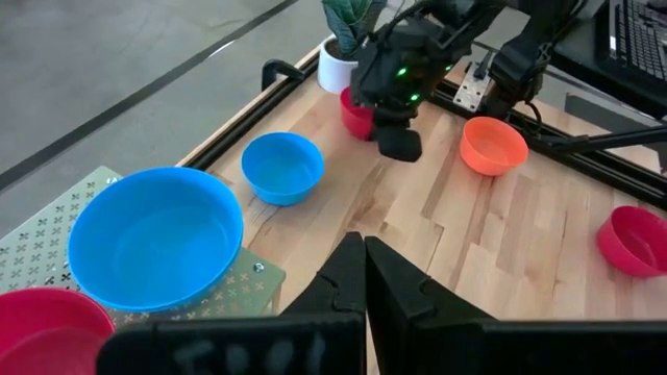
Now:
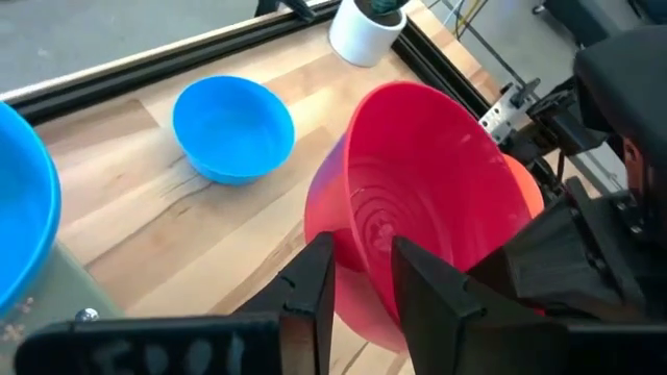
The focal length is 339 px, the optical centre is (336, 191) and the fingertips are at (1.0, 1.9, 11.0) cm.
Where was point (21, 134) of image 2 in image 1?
[204, 180]
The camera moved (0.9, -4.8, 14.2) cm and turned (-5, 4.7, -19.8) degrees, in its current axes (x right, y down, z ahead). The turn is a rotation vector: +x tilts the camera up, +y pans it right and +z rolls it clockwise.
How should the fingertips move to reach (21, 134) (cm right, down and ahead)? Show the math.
Match in image 1: (204, 180)
Lens distortion: small
With the camera's turn undone = (204, 180) rotated by (5, -4.7, 19.8) degrees = (187, 99)
Shift in x = 187 - 21 = 166 px
Pixels from centre = 187 - 336 = -149 px
Depth = (focal length × move right - pixels from centre × move ahead) / shift = (339 × 0.9 - (-149) × 14.2) / 166 = (305.1 - (-2115.8)) / 166 = 2420.9 / 166 = 14.6 cm
Right of the camera ≈ -13.8 cm
Down from the camera ≈ -2.5 cm
From the fingertips = (right, down, depth) - fingertips = (-13.8, -2.5, 14.6) - (1.0, 1.9, 11.0) = (-14.8, -4.4, 3.6) cm
Is that point where the fingertips would close? no
